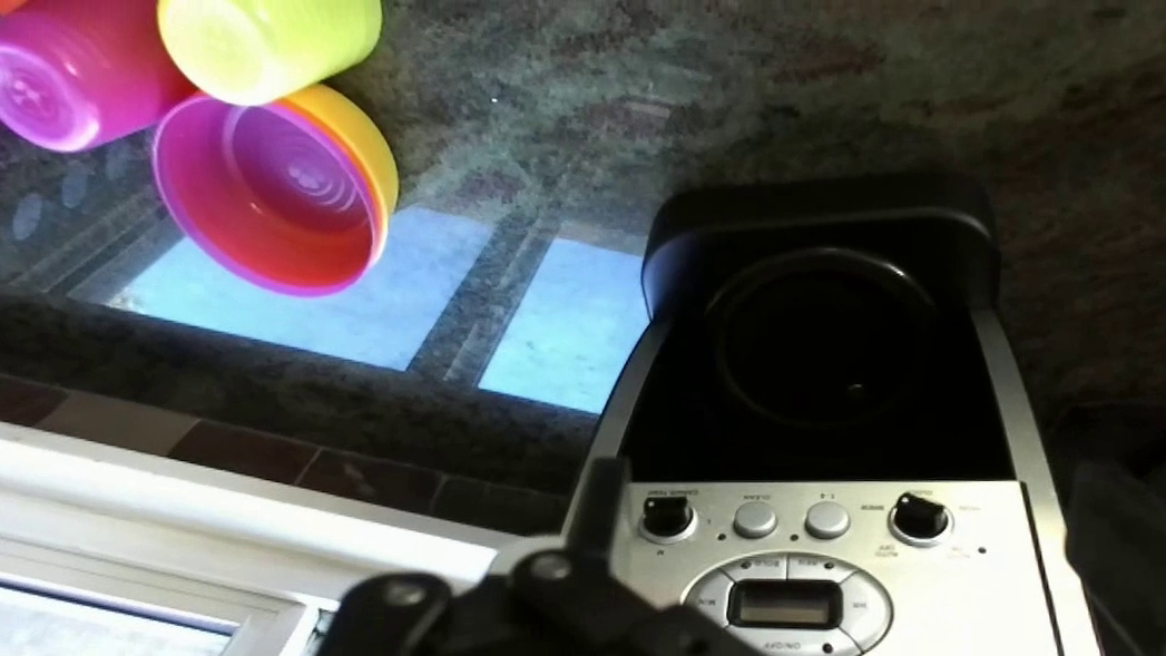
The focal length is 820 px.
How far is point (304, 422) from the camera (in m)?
0.666
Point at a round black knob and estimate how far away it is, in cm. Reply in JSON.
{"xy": [921, 516], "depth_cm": 26.2}
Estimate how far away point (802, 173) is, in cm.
46.0
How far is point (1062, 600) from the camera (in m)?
0.235
